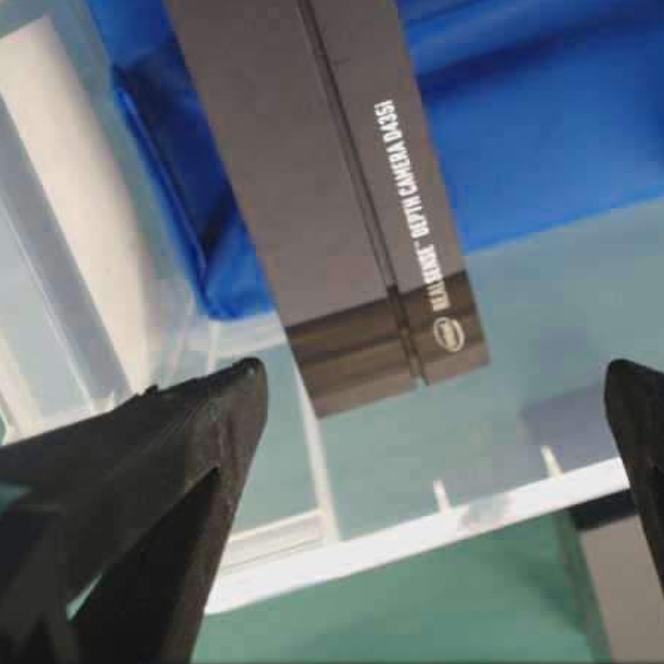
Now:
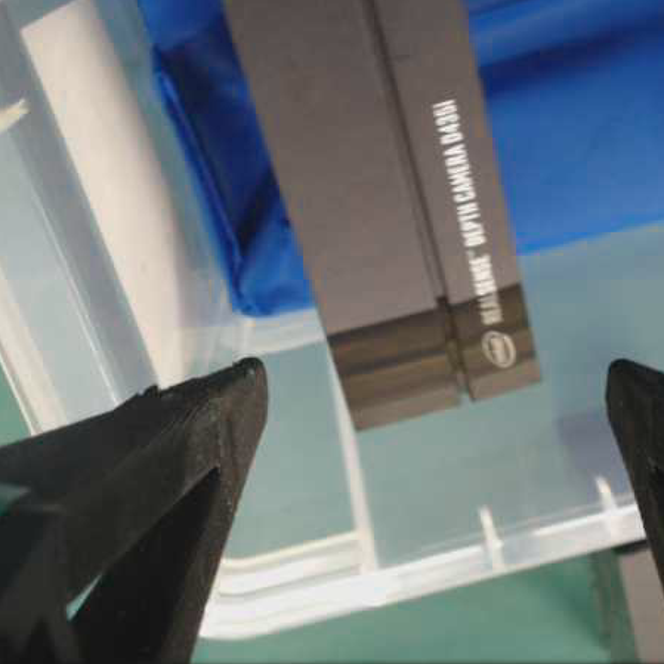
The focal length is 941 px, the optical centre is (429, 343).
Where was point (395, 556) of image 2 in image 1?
[357, 529]
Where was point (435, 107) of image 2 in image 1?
[376, 107]
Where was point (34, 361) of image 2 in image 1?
[7, 357]
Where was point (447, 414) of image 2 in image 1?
[406, 400]
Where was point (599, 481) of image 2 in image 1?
[544, 450]
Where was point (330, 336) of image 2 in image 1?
[287, 328]
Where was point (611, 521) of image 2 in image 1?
[558, 486]
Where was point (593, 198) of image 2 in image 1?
[541, 193]
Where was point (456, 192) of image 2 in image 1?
[399, 187]
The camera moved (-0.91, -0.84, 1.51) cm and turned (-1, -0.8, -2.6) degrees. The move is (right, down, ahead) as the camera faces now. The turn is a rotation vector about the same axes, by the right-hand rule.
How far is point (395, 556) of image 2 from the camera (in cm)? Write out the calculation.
Same point in image 1: (357, 529)
Lens distortion: small
Without the rotation = (357, 529) rotated by (1, 0.8, 2.6) degrees = (362, 509)
Disparity in y = 509 - 556 = -47 px
Pixels from centre = 509 - 343 = 166 px
Depth = (focal length * move down - pixels from centre * move ahead) / disparity = (941 * (-0.84) - 166 * 1.51) / (-47) = (-790.44 - 250.66) / (-47) = -1041.1 / (-47) = 22.2 cm
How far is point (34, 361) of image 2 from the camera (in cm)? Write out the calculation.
Same point in image 1: (7, 357)
Lens distortion: small
Without the rotation = (7, 357) rotated by (1, 0.8, 2.6) degrees = (23, 322)
Disparity in y = 322 - 361 = -39 px
Pixels from centre = 322 - 343 = -21 px
Depth = (focal length * move down - pixels from centre * move ahead) / disparity = (941 * (-0.84) - (-21) * 1.51) / (-39) = (-790.44 - (-31.71)) / (-39) = -758.73 / (-39) = 19.5 cm
